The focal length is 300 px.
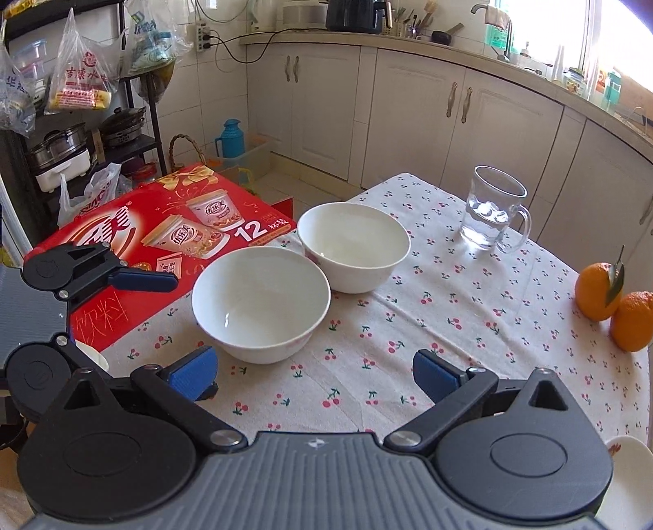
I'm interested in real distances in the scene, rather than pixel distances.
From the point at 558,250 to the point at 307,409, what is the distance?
1.17 m

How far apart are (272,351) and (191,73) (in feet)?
5.49

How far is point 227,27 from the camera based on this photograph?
3.875 ft

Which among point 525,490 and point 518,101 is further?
point 518,101

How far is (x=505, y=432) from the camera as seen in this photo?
0.05m

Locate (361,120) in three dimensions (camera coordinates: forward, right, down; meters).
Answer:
(1.227, 0.206, -0.720)

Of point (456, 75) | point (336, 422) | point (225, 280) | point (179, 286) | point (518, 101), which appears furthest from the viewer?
point (456, 75)

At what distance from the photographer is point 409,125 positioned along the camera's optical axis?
1.09 m

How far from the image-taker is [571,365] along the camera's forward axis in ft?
0.82

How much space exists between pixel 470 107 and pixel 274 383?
1.13 meters

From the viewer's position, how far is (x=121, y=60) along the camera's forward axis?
700mm

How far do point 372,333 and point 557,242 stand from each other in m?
1.07

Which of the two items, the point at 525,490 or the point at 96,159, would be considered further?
the point at 96,159

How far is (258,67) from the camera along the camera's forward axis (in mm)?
1402

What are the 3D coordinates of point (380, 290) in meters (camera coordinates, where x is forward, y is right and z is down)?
(0.320, 0.069, 0.011)

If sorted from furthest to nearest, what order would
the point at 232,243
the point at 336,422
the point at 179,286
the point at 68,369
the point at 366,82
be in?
the point at 366,82, the point at 232,243, the point at 179,286, the point at 336,422, the point at 68,369

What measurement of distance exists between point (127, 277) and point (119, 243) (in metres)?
0.26

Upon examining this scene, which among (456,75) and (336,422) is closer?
(336,422)

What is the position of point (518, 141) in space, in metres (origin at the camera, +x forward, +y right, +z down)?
(0.817, 0.715, -0.490)

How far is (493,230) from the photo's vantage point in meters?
0.36

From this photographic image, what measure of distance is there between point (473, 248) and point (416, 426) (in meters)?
0.39

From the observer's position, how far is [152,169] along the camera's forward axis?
1.14 m

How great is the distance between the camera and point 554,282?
351 millimetres
